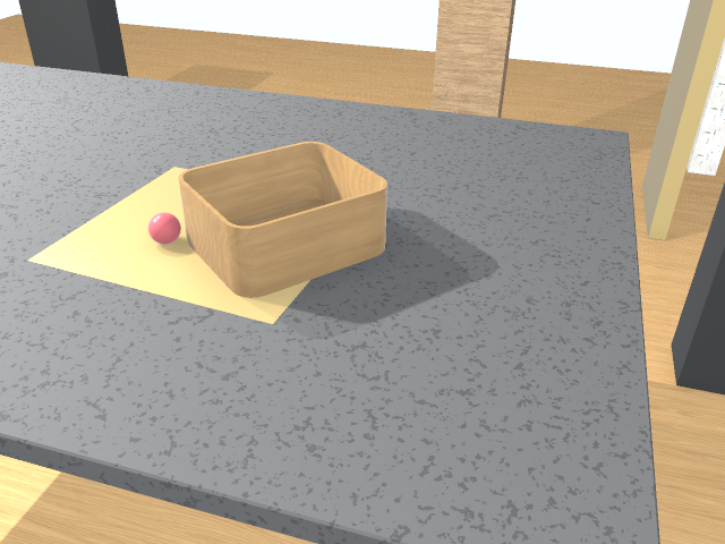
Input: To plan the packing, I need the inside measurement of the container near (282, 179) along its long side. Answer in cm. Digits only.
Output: 20
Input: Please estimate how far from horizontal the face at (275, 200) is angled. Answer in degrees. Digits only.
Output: 90
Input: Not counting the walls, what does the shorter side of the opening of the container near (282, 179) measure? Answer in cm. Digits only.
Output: 17
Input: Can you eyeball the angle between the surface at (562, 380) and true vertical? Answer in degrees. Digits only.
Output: 90
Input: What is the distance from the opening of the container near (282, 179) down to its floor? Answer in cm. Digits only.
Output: 8
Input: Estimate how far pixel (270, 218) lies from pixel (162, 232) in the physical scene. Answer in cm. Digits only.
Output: 15
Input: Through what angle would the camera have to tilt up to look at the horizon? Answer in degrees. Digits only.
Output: 33
